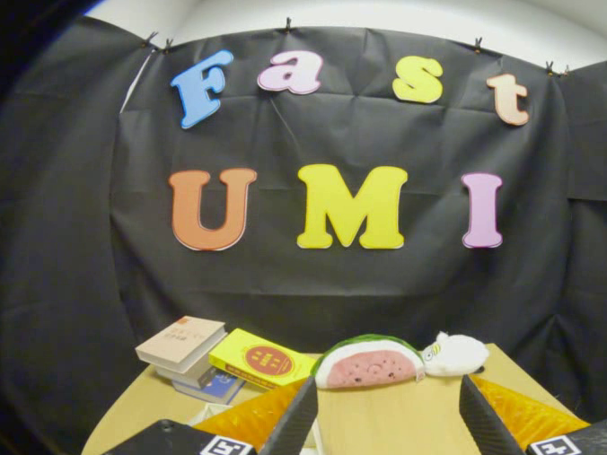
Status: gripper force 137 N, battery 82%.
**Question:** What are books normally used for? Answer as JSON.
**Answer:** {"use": "reading"}

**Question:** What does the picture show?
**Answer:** A gripper's view of a wooden table with books, a yellow box and plush toys in front of a black curtain with colourful letters on it.

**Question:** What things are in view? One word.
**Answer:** Assorted

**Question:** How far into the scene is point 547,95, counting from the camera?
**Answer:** I'd say 87.7 cm.

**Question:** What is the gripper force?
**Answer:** 137 N

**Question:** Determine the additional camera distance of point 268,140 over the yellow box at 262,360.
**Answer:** Something like 31.9 cm.

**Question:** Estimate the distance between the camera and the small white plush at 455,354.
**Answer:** 62.1 cm from the camera.

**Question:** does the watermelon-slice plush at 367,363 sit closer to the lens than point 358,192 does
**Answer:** Yes.

